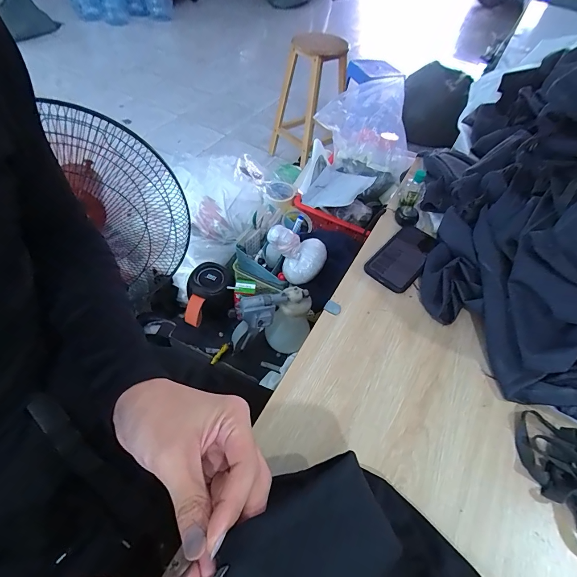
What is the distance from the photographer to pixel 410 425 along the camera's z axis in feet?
1.357

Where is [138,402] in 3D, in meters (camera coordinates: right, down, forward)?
(-0.117, 0.089, 0.261)

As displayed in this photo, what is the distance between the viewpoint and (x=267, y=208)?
0.966 m

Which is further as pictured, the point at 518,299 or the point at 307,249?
the point at 307,249

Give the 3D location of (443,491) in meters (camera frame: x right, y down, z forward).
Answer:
(0.173, 0.228, 0.375)

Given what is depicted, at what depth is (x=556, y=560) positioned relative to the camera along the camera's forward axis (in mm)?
344

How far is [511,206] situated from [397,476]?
0.412 meters

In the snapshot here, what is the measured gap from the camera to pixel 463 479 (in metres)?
0.385

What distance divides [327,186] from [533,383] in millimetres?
751

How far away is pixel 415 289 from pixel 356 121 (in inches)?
32.32

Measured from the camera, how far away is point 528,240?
1.492 ft

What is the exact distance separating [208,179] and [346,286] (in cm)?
103.5

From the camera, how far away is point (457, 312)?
0.510 metres

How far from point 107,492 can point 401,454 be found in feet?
1.105

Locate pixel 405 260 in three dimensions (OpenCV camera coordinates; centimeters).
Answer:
(20.2, -4.9, 57.8)

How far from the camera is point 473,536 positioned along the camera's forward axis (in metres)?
0.351

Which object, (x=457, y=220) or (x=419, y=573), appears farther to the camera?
(x=457, y=220)

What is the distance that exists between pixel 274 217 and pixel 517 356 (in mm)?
664

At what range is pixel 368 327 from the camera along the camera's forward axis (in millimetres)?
492

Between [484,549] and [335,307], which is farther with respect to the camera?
[335,307]

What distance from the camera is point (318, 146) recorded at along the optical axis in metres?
1.012

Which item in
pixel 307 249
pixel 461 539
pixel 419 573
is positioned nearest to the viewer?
pixel 419 573

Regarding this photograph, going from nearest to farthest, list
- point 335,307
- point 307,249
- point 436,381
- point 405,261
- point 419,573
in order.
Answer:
point 419,573, point 436,381, point 335,307, point 405,261, point 307,249
